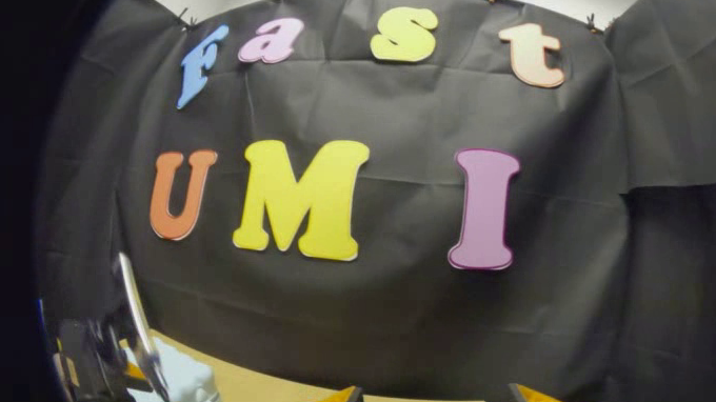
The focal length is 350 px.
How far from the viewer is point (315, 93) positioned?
0.874 m

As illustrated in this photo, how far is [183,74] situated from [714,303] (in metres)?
1.738

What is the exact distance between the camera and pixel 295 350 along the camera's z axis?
0.739 meters

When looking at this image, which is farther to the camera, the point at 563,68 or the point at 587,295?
the point at 563,68

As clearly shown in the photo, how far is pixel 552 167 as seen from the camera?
2.352 feet

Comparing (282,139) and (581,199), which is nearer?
(581,199)

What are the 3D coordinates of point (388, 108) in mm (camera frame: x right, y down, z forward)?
(65, -264, 813)

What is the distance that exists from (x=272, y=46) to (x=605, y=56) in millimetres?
1095

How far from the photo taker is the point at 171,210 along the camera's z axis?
2.921 ft

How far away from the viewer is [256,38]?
38.03 inches

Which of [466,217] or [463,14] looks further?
[463,14]

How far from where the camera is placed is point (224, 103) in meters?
0.953

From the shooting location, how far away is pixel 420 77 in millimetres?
824

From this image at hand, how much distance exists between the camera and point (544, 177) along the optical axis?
2.338 ft

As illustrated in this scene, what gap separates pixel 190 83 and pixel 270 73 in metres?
0.338

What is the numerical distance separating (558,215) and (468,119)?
0.349m

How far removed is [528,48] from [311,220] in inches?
32.82

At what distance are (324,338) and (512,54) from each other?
39.71 inches

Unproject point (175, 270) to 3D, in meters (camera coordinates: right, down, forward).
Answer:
(-0.537, 0.197, 0.837)

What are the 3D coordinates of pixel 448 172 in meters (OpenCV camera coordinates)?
(0.199, -0.077, 0.730)

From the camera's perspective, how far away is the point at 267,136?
2.846 ft
